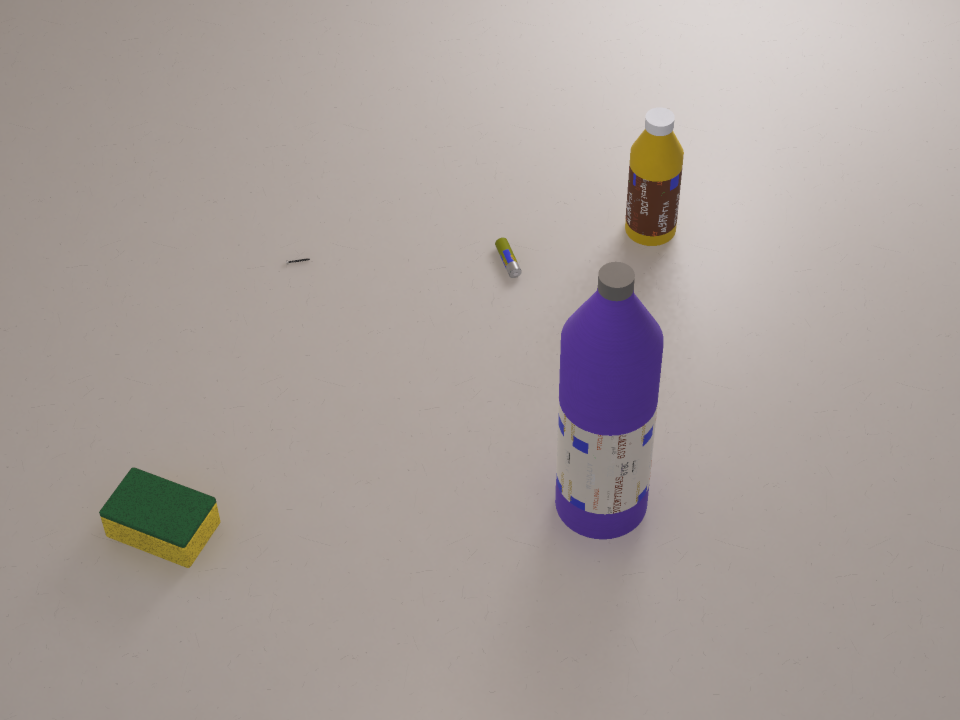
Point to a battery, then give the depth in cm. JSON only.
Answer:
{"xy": [508, 257], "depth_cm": 184.6}

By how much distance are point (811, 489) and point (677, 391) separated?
172mm

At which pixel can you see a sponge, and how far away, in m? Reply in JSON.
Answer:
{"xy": [160, 517], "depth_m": 1.593}

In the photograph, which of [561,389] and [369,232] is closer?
[561,389]

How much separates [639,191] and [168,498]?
0.594 m

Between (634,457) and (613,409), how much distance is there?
7.9 cm

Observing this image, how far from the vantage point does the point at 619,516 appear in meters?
1.594

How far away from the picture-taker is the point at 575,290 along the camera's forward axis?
6.010 feet

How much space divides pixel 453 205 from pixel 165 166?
337mm

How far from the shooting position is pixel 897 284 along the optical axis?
6.011ft

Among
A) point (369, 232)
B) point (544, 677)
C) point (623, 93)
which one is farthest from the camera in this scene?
point (623, 93)

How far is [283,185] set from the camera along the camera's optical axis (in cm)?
194.6

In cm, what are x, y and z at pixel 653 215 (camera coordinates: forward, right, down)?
(184.0, 18.5, -15.4)

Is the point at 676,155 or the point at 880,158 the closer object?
the point at 676,155

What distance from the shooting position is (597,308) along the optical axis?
1.429 m

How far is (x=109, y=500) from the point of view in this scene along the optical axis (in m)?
1.606

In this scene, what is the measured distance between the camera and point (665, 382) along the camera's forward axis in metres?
1.745

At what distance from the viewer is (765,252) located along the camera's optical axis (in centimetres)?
186.6

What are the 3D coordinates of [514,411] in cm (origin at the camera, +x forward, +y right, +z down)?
(172.2, 3.5, 5.2)
